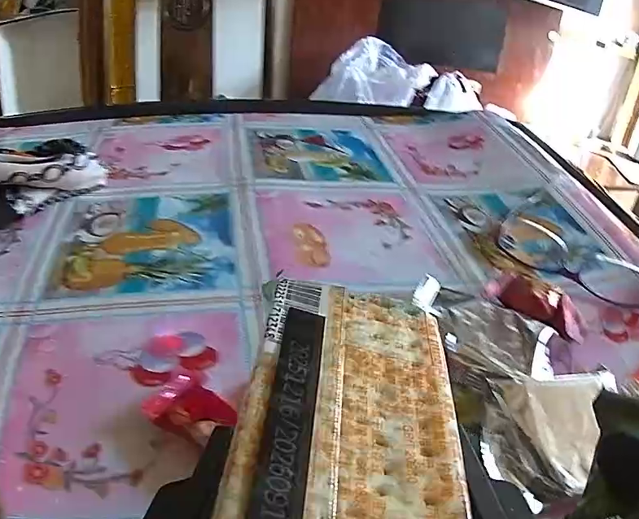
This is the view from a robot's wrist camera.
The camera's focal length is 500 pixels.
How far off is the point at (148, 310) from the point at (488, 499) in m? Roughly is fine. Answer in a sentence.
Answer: It comes to 0.24 metres.
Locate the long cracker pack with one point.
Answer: (348, 458)
